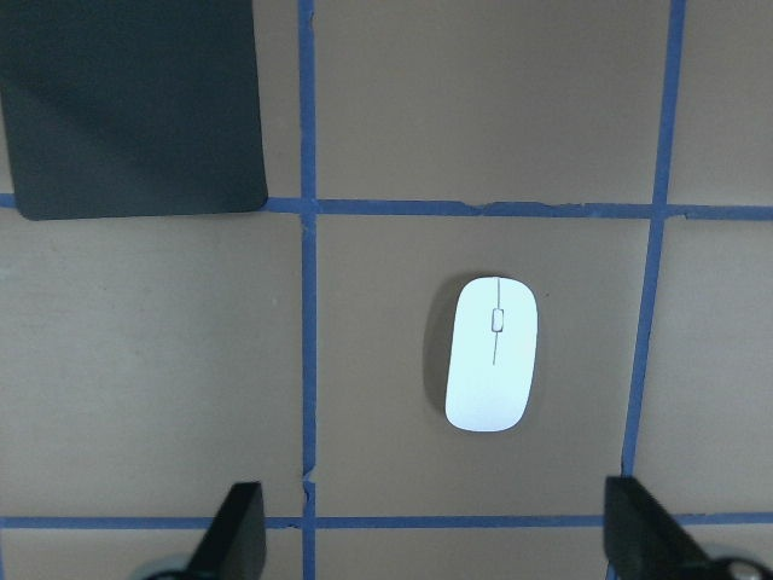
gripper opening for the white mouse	57 mm.
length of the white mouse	110 mm.
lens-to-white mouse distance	379 mm.
